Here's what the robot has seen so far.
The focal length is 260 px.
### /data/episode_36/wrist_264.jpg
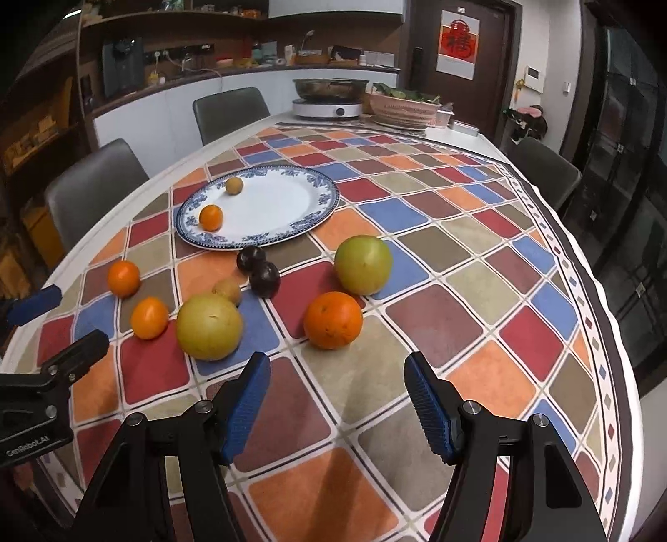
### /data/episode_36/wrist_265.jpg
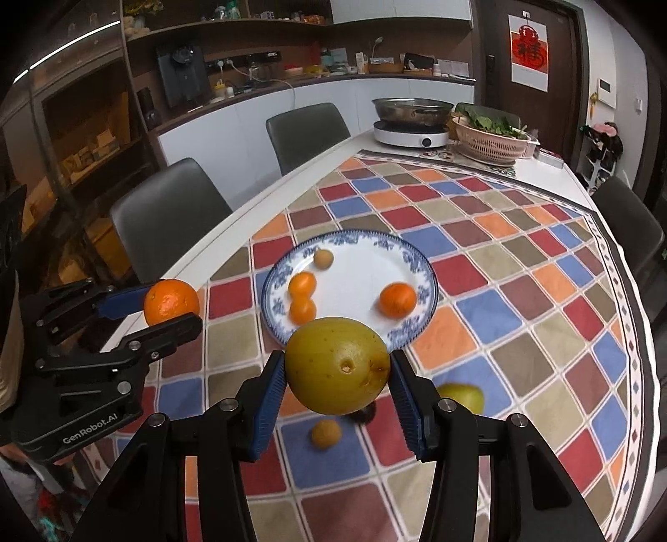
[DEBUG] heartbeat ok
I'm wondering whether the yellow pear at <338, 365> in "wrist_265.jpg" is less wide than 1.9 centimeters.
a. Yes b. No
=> b
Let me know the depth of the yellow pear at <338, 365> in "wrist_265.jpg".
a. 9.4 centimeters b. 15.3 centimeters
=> a
